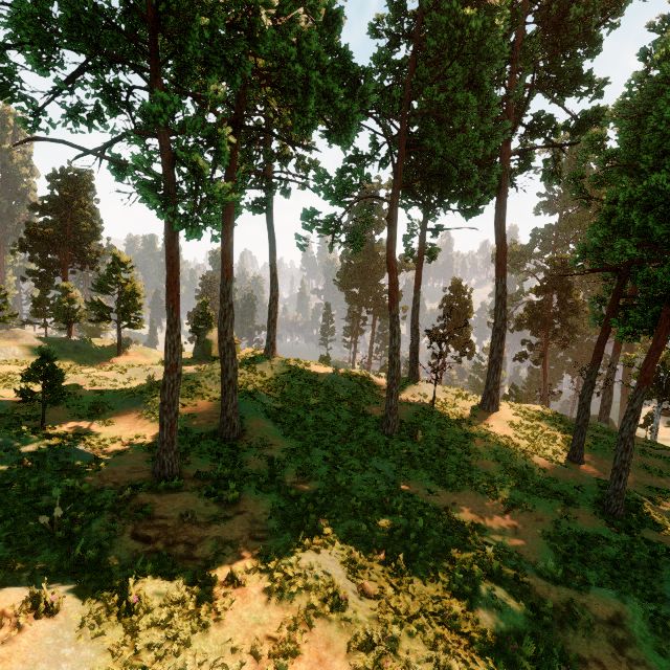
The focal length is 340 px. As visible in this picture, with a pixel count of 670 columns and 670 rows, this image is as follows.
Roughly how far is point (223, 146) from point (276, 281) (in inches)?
666

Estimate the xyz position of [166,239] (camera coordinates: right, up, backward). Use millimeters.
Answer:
(-5498, 3134, -10961)

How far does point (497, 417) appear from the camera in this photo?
1000 inches

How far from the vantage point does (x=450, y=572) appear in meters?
9.39

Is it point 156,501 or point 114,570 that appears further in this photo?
point 156,501

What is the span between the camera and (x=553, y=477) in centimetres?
1777

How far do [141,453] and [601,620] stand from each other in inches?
636

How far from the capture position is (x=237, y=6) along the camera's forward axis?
852 centimetres

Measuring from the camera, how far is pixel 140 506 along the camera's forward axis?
9.90 m

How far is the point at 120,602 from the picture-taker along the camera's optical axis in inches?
253

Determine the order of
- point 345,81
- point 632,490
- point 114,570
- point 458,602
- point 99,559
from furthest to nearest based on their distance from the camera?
point 632,490
point 345,81
point 458,602
point 99,559
point 114,570

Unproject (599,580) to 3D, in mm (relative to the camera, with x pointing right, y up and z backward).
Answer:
(9284, -8622, -11766)

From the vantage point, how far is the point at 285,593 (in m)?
7.28

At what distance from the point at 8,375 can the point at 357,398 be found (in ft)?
84.8

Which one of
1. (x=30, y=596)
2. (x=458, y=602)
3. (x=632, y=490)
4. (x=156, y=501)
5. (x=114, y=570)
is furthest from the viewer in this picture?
(x=632, y=490)

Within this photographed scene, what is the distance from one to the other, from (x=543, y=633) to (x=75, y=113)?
20188 mm

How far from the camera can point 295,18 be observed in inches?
380

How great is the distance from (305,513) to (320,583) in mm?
3461

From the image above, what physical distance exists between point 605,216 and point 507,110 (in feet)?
44.3

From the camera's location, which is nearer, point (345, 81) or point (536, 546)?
point (536, 546)

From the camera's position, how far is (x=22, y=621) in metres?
5.40

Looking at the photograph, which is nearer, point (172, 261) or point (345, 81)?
point (172, 261)

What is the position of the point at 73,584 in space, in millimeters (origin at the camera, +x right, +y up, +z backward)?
(-5220, -4990, -6695)
